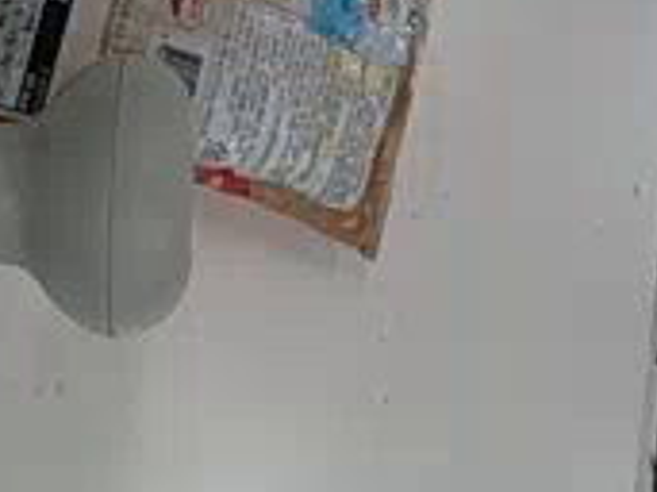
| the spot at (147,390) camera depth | 325 millimetres. |
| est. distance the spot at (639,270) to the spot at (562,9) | 168 millimetres. |
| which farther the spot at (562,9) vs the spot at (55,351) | The spot at (562,9). |
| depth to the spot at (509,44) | 452 millimetres. |
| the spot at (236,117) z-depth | 291 millimetres. |
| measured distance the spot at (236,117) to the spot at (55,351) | 108 millimetres. |
